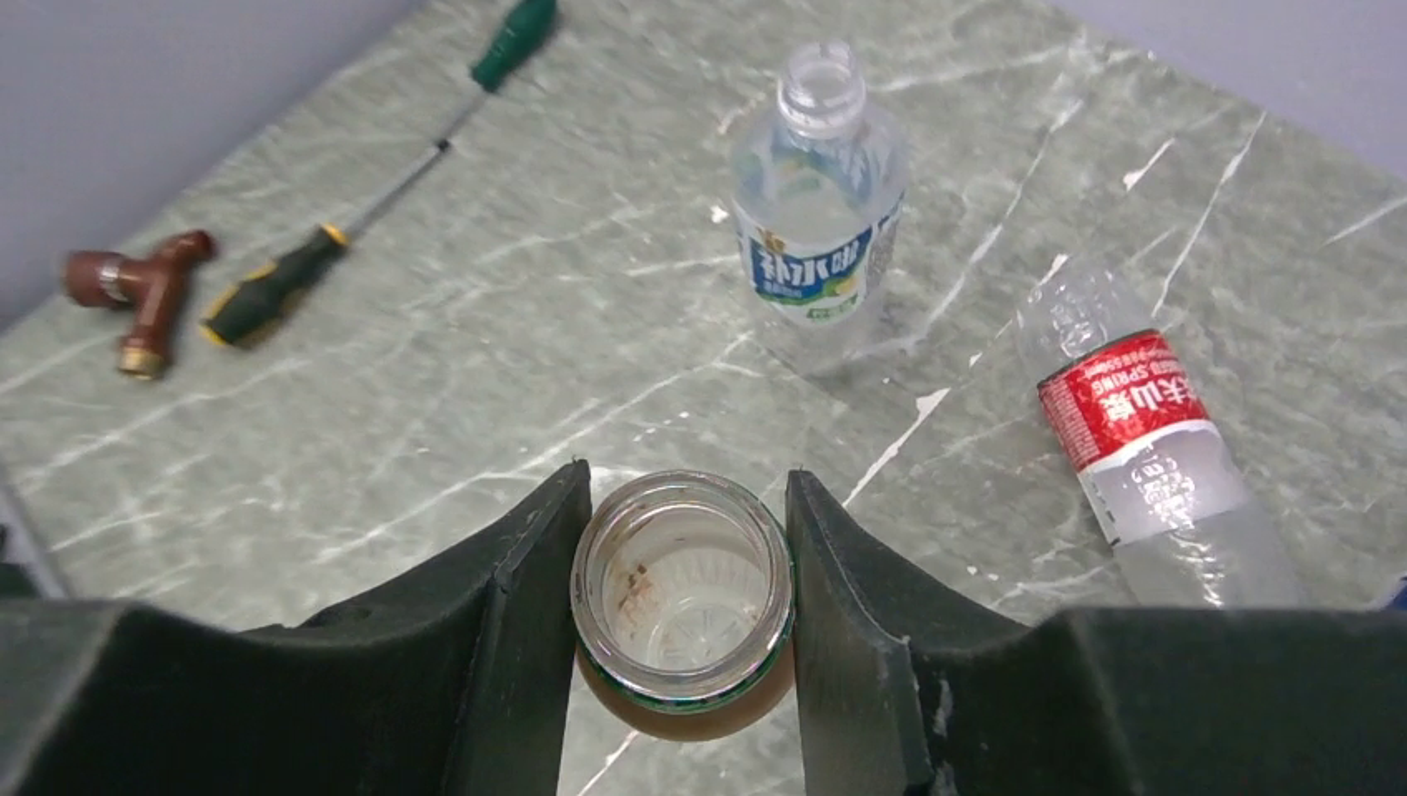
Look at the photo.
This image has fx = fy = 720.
Turning the photo upside down by spinning it 180 degrees, on which side would the brass fitting appear, right or left?

Right.

Does the brass fitting fail to be nearer the lens than the amber bottle @ (682,597)?

Yes.

Suppose the robot picks up the blue-white label bottle @ (817,214), then the brass fitting. Which way does its hand move between the picks, left or right?

Left.

For the blue-white label bottle @ (817,214) and the brass fitting to be equally far from the camera by moving only the blue-white label bottle @ (817,214), should the blue-white label bottle @ (817,214) go toward the camera or away from the camera?

Away from the camera.

After turning this image 90 degrees to the right, is the red label bottle @ (1152,440) in the top or bottom half?

Bottom.

Using pixel coordinates with the origin at the top-left corner, does the red label bottle @ (1152,440) have a larger x value than the blue-white label bottle @ (817,214)?

Yes.

